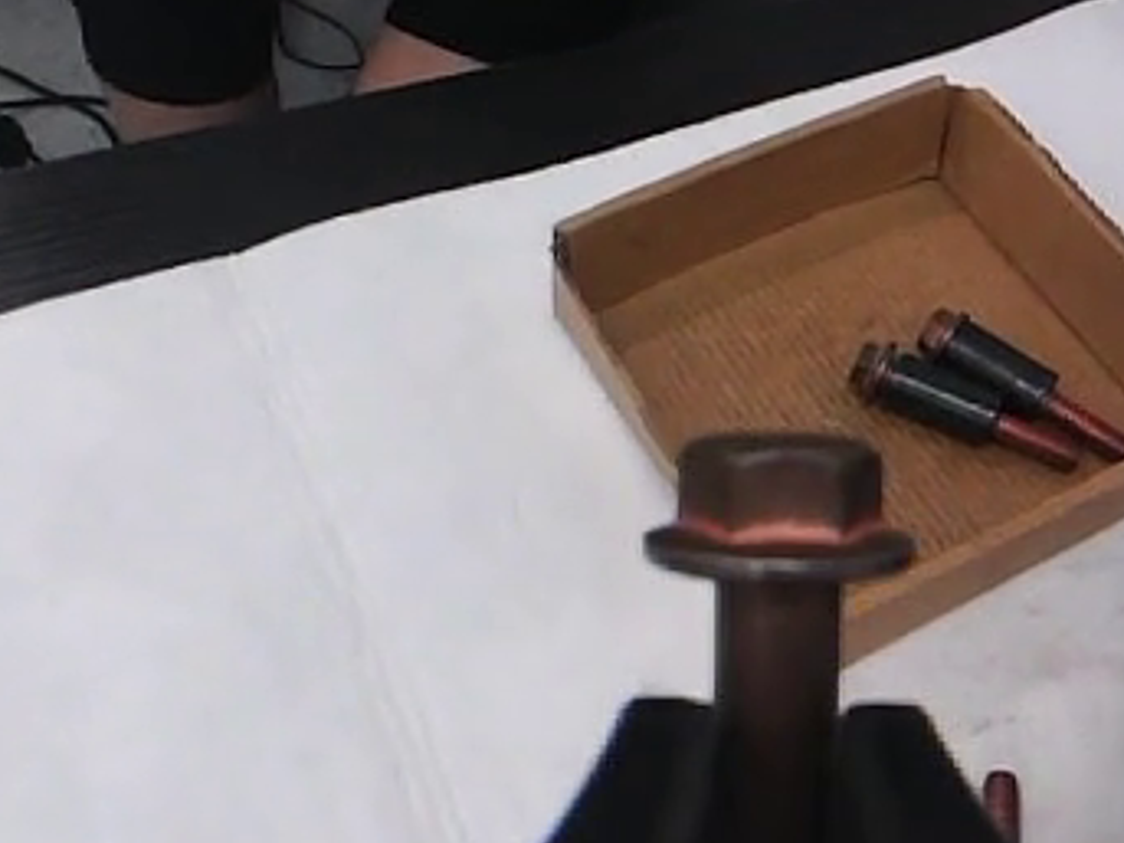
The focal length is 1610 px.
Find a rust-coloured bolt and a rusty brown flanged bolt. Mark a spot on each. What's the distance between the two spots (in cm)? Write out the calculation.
Rust-coloured bolt: pixel (892, 378), depth ≈ 49.5 cm
Rusty brown flanged bolt: pixel (775, 523), depth ≈ 11.1 cm
Gap across the image ≈ 4.2 cm
Depth gap = 49.5 - 11.1 = 38.4 cm
Distance = sqrt(gap across the image^2 + depth gap^2) = sqrt(4.2^2 + 38.4^2) = 38.6 cm
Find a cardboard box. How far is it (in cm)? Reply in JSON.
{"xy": [725, 293], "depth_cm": 52.6}
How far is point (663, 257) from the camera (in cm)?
51.7
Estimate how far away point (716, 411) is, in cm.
49.7
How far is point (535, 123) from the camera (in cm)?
56.7
